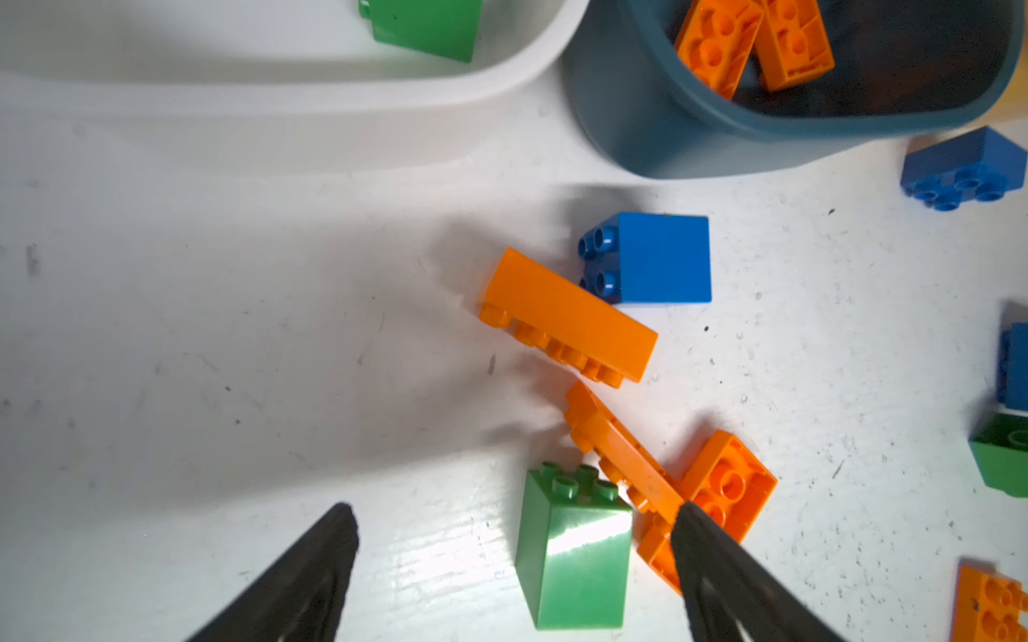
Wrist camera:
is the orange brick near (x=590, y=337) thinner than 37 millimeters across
yes

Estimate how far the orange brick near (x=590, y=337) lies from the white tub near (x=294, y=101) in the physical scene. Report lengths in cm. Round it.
~10 centimeters

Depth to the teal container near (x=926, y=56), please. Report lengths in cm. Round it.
~15 centimeters

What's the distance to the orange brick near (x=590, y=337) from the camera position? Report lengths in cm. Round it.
~13 centimeters

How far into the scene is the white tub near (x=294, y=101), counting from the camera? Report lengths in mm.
~78 millimeters

